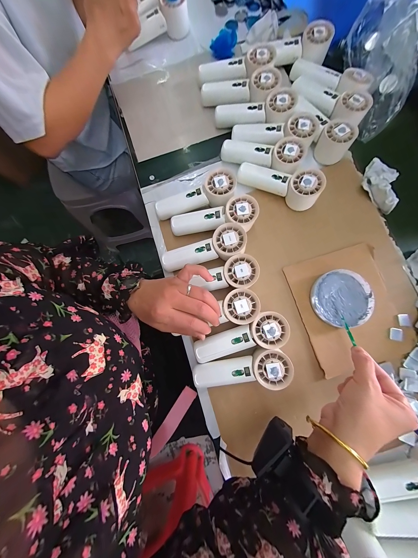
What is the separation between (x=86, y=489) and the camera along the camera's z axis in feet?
0.532

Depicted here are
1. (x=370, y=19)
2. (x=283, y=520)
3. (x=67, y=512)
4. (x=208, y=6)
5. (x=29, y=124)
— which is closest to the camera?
(x=67, y=512)

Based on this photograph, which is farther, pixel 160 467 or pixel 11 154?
pixel 11 154

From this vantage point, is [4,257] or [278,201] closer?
[4,257]

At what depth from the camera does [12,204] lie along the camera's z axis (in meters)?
1.339

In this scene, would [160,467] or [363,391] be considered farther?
[160,467]

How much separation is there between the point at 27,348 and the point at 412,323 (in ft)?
1.776

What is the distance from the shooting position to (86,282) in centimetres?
31.2

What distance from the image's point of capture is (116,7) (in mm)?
321

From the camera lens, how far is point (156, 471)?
32.58 inches

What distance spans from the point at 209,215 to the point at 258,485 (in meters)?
0.402

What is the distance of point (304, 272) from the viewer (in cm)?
35.9

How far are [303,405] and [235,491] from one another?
160mm

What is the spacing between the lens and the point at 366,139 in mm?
399

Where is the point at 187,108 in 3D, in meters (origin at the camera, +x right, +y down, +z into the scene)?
(-0.051, -0.395, 0.439)

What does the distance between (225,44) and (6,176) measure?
58.64 inches

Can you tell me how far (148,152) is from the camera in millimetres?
418

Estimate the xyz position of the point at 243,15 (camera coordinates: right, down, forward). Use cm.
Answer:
(8.2, -63.3, 45.6)

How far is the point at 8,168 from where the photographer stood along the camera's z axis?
1.118 meters

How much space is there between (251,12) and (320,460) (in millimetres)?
880

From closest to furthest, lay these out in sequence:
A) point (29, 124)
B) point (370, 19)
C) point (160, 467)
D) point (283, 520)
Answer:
1. point (283, 520)
2. point (29, 124)
3. point (370, 19)
4. point (160, 467)

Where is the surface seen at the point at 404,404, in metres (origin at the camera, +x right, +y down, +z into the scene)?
(0.236, 0.152, 0.229)

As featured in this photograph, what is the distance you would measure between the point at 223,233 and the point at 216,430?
0.343 m
